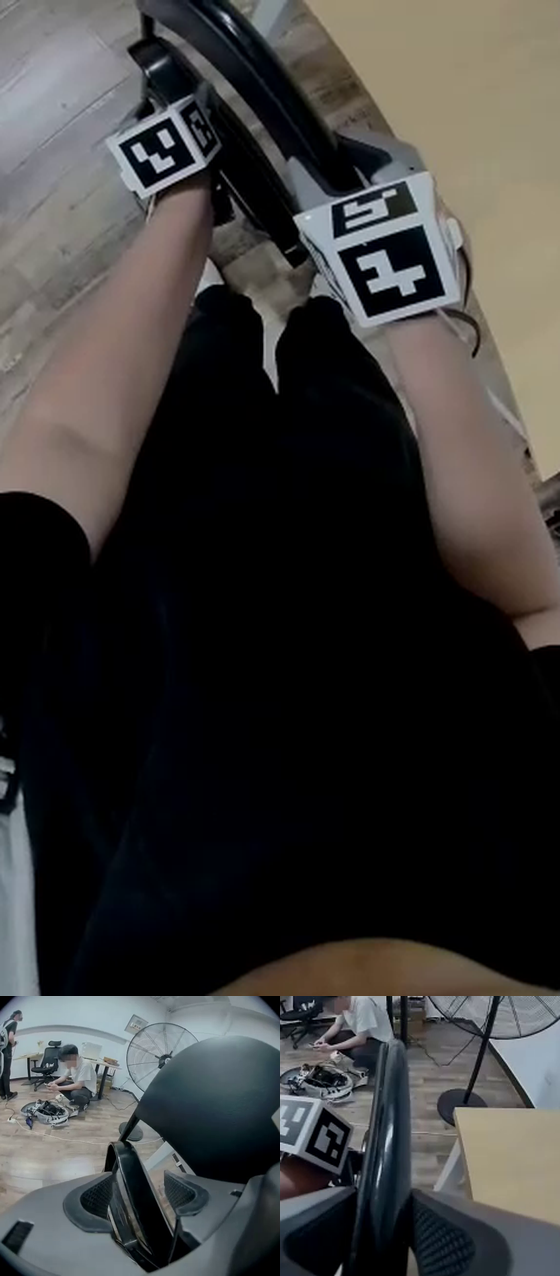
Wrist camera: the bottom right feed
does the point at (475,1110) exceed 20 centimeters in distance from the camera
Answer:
Yes.
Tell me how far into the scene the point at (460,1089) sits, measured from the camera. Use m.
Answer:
1.568 meters.
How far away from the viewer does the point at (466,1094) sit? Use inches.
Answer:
53.8 inches.
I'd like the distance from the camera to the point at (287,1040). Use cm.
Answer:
203.9 centimeters.
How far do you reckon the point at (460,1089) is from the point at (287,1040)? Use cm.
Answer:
267.3 centimeters.
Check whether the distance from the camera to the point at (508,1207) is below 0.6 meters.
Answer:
Yes.
